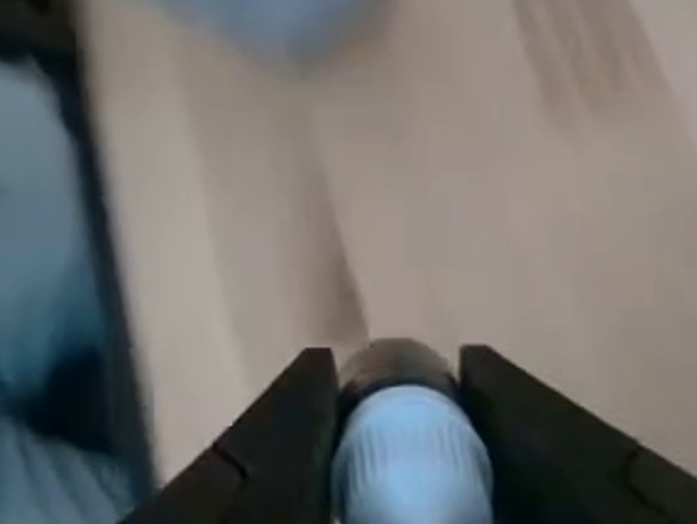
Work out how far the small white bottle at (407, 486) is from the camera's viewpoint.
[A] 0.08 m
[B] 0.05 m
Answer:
A
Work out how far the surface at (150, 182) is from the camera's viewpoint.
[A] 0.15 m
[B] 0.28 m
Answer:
B
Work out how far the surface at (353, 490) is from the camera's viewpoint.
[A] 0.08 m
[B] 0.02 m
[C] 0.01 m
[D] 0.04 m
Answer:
A
